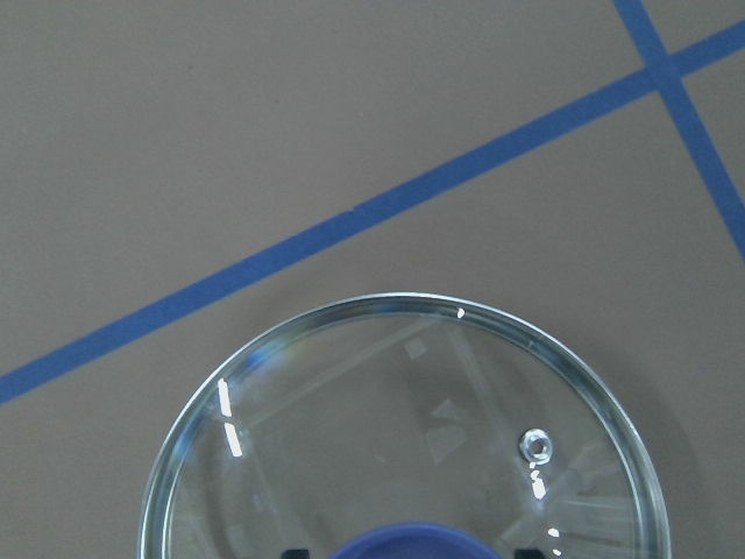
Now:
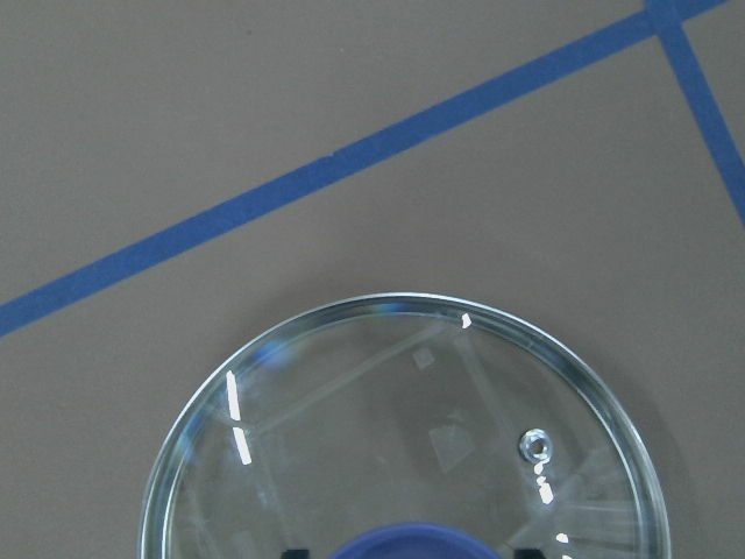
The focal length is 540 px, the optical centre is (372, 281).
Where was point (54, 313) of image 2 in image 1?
[97, 360]
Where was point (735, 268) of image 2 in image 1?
[741, 309]
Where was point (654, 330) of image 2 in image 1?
[664, 370]
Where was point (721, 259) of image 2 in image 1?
[727, 301]
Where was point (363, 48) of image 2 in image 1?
[380, 111]
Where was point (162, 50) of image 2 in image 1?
[196, 118]
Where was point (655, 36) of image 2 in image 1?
[656, 91]
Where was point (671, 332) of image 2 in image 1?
[680, 372]
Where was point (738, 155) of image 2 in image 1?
[740, 201]
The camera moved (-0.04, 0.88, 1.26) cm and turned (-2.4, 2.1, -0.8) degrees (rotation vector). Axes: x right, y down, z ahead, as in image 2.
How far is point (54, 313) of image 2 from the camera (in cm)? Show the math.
Match in image 1: (97, 360)
Lens distortion: small
Without the rotation = (97, 360) rotated by (2.4, -2.1, 0.8) degrees = (72, 334)
Shift in y = 334 − 313 = 21 px
Pixels from centre = 334 − 281 = 53 px
Depth = (focal length × move down − pixels from centre × move ahead) / shift = (540 × 0.88 − 53 × 1.26) / 21 = (475.2 − 66.78) / 21 = 408.42 / 21 = 19.4 cm
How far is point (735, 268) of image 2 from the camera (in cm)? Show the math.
Match in image 1: (741, 309)
Lens distortion: small
Without the rotation = (741, 309) rotated by (2.4, -2.1, 0.8) degrees = (712, 291)
Shift in x = 712 − 735 = -23 px
Pixels from centre = 712 − 372 = 340 px
Depth = (focal length × move right − pixels from centre × move ahead) / shift = (540 × (-0.04) − 340 × 1.26) / (-23) = (-21.6 − 428.4) / (-23) = -450 / (-23) = 19.6 cm
